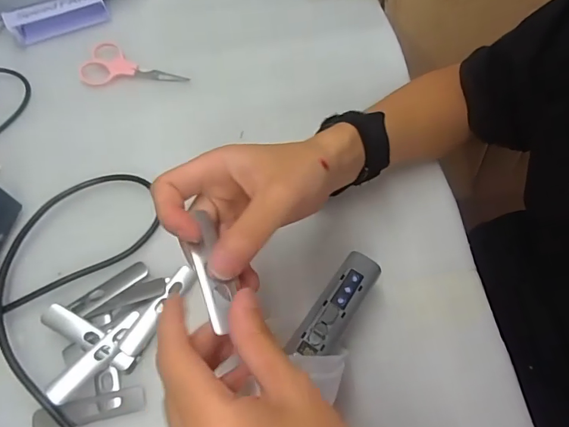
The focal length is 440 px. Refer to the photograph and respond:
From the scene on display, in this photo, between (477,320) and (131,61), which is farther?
(131,61)

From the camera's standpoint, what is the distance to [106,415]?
0.342 m

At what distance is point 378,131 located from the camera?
34.2cm

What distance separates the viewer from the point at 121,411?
1.125 feet

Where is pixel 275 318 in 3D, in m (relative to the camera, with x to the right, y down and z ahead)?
(-0.007, 0.087, 0.373)

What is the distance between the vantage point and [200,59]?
19.40 inches

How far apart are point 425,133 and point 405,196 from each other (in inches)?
2.41

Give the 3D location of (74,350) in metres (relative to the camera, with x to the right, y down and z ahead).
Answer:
(-0.159, 0.104, 0.358)

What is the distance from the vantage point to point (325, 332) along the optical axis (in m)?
0.318

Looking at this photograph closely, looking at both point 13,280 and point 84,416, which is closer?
point 84,416

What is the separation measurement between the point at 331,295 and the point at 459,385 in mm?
129

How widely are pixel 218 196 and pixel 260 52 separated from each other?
10.92 inches

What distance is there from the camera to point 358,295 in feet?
1.099

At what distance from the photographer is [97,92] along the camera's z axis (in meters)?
0.480

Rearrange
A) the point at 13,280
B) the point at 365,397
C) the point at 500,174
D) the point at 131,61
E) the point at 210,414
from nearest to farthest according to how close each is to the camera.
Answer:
the point at 210,414, the point at 365,397, the point at 13,280, the point at 131,61, the point at 500,174

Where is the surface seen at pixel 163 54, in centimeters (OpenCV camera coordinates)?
(-13.1, -17.4, 49.3)

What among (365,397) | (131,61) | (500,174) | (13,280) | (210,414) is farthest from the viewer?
(500,174)

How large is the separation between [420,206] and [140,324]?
25.9cm

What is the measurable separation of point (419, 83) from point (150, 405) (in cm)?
35.1

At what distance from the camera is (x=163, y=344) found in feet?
0.700

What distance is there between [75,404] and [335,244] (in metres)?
0.234

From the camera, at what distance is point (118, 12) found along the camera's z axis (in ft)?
1.745

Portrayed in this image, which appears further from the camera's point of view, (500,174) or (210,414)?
(500,174)
